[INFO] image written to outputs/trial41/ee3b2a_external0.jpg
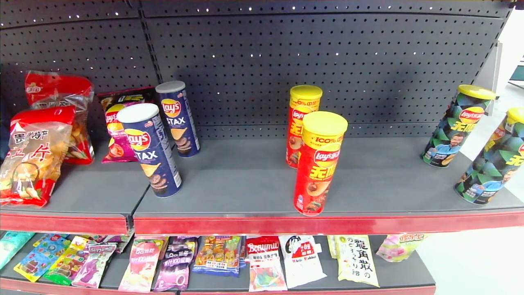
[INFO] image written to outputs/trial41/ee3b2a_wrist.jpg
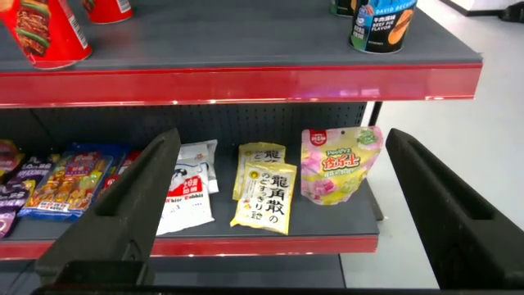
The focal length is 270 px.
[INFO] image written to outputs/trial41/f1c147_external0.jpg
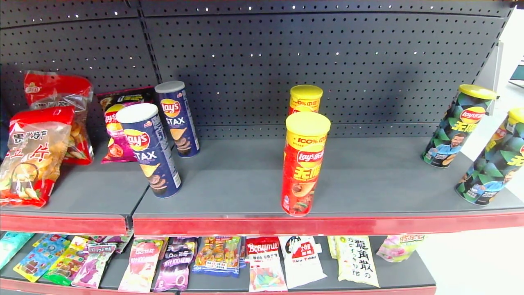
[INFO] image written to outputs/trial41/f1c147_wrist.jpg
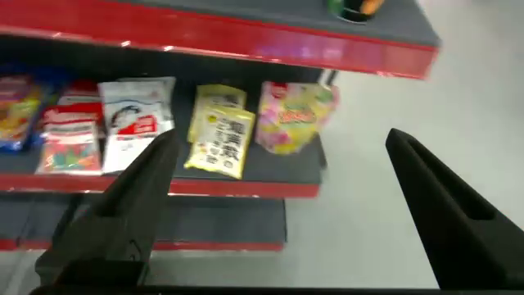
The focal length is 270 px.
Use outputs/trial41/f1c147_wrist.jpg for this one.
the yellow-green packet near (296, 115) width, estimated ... 15.4 cm
